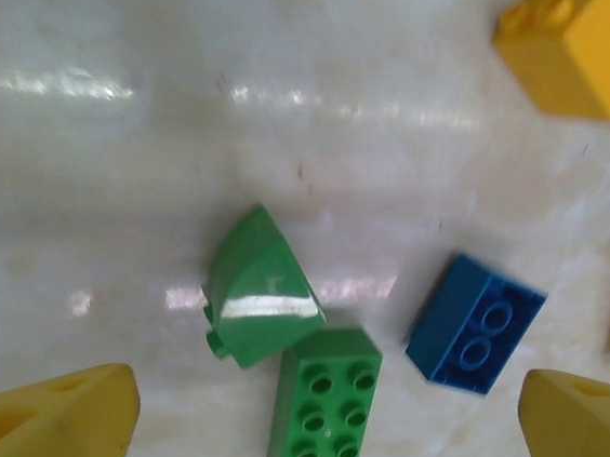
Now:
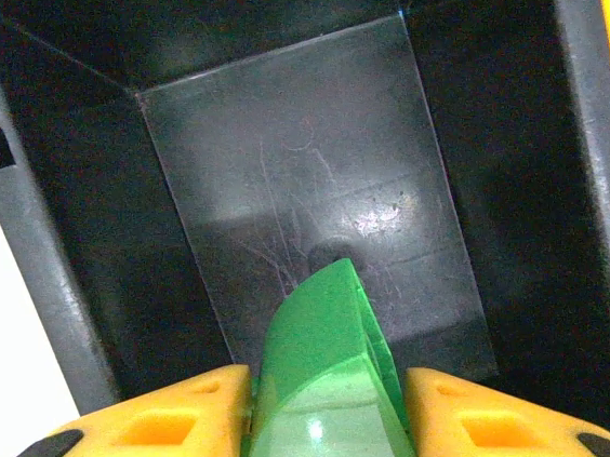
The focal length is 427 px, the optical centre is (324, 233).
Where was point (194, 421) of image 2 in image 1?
on the gripper
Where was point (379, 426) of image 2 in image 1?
moved
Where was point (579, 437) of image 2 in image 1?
on the gripper
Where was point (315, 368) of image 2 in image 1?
moved
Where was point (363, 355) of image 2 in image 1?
moved
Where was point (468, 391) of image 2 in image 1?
on the gripper
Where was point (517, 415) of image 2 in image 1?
on the gripper
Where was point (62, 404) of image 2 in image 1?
out of view
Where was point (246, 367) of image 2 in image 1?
on the gripper
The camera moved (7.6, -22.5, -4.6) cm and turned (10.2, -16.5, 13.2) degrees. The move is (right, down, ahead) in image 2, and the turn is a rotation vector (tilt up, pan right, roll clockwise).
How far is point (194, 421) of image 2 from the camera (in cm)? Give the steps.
Same point in image 1: it moves with the camera, so can't triangulate
Depth by eye ≈ 6.9 cm
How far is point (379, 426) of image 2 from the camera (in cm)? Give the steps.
Same point in image 1: it moved, so can't triangulate
Depth by eye ≈ 7.8 cm
